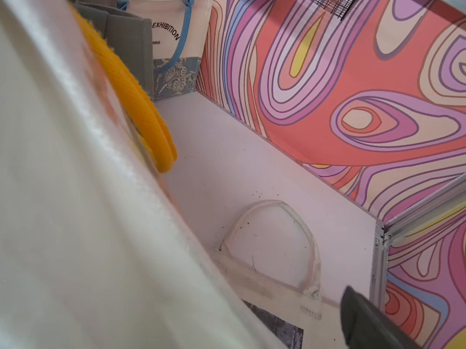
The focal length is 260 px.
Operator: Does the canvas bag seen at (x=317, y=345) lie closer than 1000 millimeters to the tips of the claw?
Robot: yep
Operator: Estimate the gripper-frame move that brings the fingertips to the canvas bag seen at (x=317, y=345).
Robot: 153 millimeters to the right; 363 millimeters down; 195 millimeters forward
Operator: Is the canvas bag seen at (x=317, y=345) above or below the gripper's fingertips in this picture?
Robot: below
